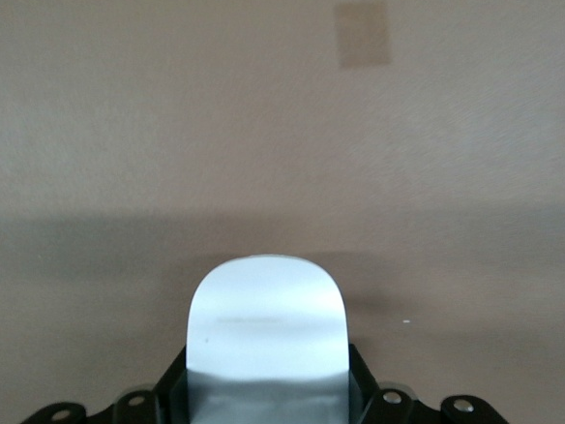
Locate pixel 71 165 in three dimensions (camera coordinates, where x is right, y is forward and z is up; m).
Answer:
(-0.100, 0.180, 0.022)

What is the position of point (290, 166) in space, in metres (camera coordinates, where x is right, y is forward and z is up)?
(0.004, 0.175, 0.021)

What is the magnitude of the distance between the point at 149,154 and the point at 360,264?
11.2cm

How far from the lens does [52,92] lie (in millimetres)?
178

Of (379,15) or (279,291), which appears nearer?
(279,291)

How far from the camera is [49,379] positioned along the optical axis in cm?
18.6

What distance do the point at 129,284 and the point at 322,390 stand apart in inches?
4.18

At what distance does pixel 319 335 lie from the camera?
13.1 centimetres

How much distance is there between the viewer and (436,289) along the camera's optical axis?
176 millimetres

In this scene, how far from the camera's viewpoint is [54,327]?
0.18m

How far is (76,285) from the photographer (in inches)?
7.18

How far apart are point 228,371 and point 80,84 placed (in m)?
0.14

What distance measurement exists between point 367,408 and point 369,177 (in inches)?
4.00

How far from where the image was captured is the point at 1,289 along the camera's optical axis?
184mm

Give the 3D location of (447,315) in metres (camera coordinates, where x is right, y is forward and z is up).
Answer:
(0.079, 0.176, -0.050)

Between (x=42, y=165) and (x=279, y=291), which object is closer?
(x=279, y=291)

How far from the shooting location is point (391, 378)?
17.9 centimetres

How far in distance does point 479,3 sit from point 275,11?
9.3 cm

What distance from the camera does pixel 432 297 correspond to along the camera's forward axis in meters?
0.18

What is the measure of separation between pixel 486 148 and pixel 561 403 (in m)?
0.13
